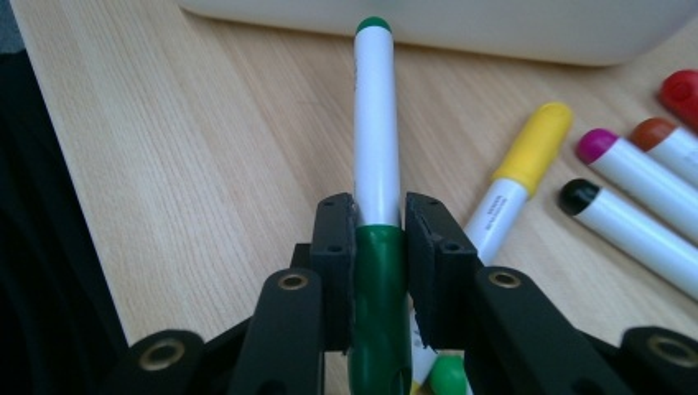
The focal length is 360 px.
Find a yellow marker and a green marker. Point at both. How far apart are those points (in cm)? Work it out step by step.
Yellow marker: pixel (521, 183), depth ≈ 13.5 cm
Green marker: pixel (376, 148), depth ≈ 11.7 cm
Gap in the image plane ≈ 5.7 cm
Depth gap = 13.5 − 11.7 = 1.8 cm
Total distance = √(gap in the image plane² + depth gap²) = √(5.7² + 1.8²) = 6.0 cm
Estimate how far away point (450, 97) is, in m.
0.166
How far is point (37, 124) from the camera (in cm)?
22.2
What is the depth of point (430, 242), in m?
0.078
